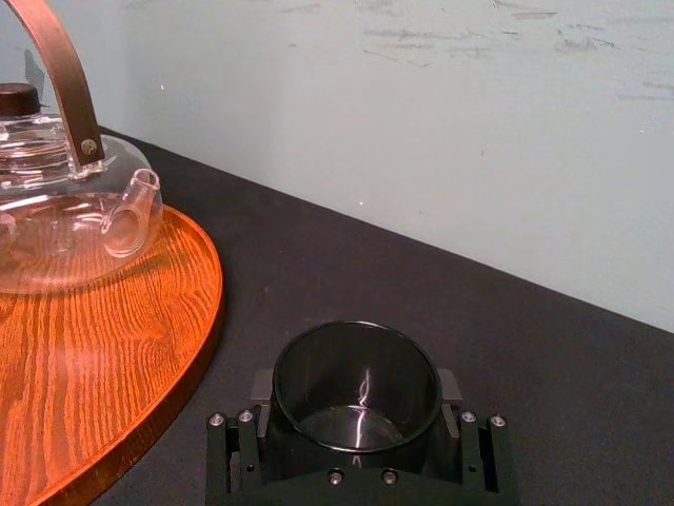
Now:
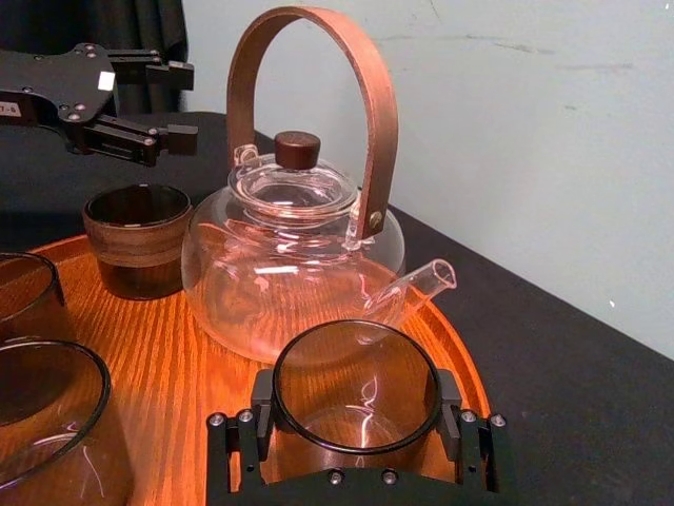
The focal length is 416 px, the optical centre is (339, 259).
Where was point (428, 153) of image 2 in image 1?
[207, 104]
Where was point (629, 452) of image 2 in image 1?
[339, 296]
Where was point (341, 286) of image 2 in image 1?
[75, 208]
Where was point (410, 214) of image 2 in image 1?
[210, 164]
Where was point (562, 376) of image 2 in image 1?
[306, 259]
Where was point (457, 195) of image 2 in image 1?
[238, 138]
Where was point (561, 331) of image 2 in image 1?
[316, 229]
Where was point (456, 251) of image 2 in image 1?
[244, 186]
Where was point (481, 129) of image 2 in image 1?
[239, 74]
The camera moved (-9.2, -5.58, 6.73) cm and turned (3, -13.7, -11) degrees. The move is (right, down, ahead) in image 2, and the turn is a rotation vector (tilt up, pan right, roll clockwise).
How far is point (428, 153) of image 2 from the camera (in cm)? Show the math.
Match in image 1: (207, 104)
Lens distortion: small
Corrected for the turn = (207, 104) rotated by (-3, 13.7, 11) degrees = (339, 122)
Disparity in x = 339 - 428 = -89 px
Pixels from centre = 339 - 339 = 0 px
Depth = (focal length * move right - pixels from centre * move ahead) / disparity = (416 * (-9.2) - 0 * 6.73) / (-89) = (-3827.2 - 0) / (-89) = -3827.2 / (-89) = 43.0 cm
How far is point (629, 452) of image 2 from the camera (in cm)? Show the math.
Match in image 1: (339, 296)
Lens distortion: small
Corrected for the turn = (339, 296) rotated by (-3, 13.7, 11) degrees = (431, 328)
Disparity in x = 431 - 629 = -198 px
Pixels from centre = 431 - 339 = 92 px
Depth = (focal length * move right - pixels from centre * move ahead) / disparity = (416 * (-9.2) - 92 * 6.73) / (-198) = (-3827.2 - 619.16) / (-198) = -4446.36 / (-198) = 22.5 cm
